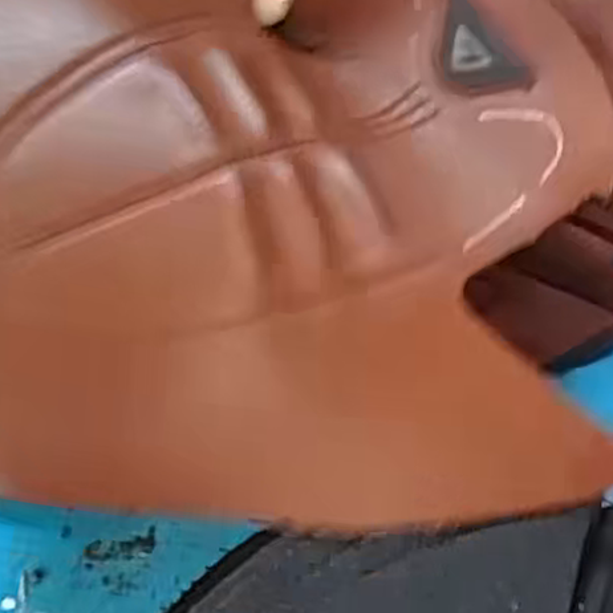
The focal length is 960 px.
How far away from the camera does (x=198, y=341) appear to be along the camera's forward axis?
0.222 meters

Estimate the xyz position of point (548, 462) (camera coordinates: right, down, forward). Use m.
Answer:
(0.057, 0.037, 0.220)

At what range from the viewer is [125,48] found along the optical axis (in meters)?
0.231

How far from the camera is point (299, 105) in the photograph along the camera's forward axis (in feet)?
0.780

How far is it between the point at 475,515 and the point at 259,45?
128mm

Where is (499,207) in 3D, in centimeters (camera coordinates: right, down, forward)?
(4.7, -2.4, 22.9)

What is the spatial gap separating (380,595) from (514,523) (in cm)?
3.7

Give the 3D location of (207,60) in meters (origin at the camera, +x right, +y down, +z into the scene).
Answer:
(-0.023, -0.059, 0.235)

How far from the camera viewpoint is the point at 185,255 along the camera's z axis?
0.221 metres

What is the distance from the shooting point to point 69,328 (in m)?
0.223

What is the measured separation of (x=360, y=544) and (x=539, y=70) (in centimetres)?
11.9

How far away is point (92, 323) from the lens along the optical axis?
0.222 m

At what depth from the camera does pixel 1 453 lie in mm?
222

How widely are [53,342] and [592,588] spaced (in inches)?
5.74

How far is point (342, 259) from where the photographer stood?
0.221 meters

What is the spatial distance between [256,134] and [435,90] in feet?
0.155

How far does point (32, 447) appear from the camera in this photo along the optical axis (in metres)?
0.222

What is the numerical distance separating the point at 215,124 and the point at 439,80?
57 mm
